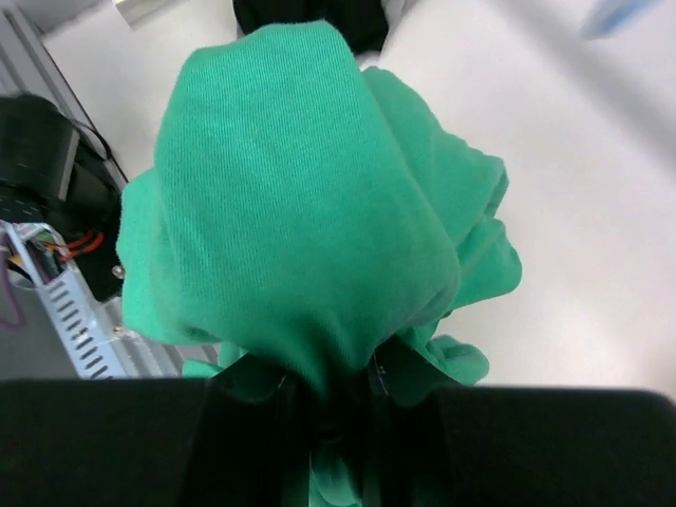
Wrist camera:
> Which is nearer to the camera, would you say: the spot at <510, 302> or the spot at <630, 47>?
spot at <510, 302>
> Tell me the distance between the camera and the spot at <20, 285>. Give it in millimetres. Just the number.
414
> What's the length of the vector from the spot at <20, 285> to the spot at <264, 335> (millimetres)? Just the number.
449
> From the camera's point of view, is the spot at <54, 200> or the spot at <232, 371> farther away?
spot at <54, 200>
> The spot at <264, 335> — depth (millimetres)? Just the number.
87
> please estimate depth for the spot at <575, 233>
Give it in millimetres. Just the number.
394
